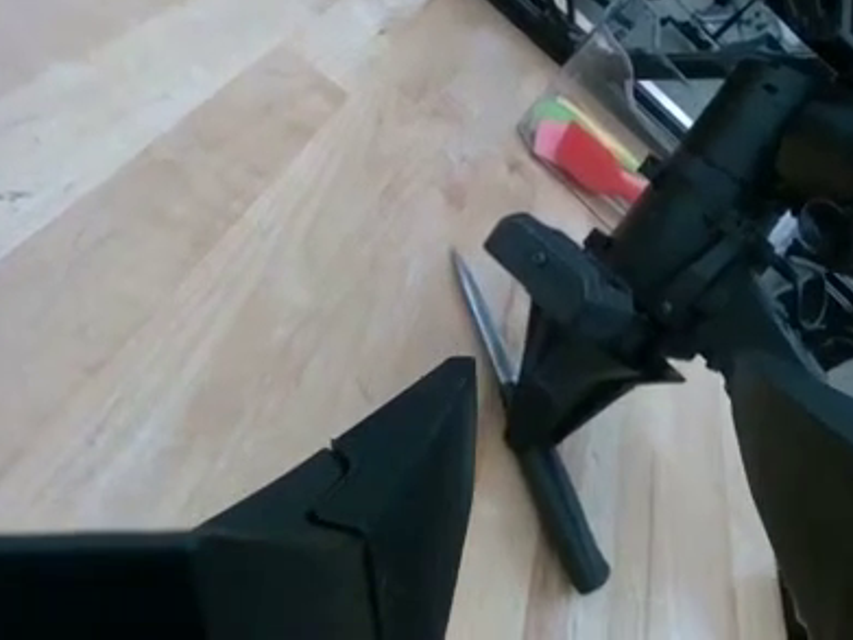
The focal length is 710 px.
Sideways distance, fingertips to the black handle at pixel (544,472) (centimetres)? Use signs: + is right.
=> -0.6
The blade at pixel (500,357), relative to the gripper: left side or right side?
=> left
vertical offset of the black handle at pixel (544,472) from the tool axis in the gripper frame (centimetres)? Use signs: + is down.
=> 15.3
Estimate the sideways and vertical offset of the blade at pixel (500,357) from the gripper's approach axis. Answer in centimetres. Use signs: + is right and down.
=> -2.9, 12.3
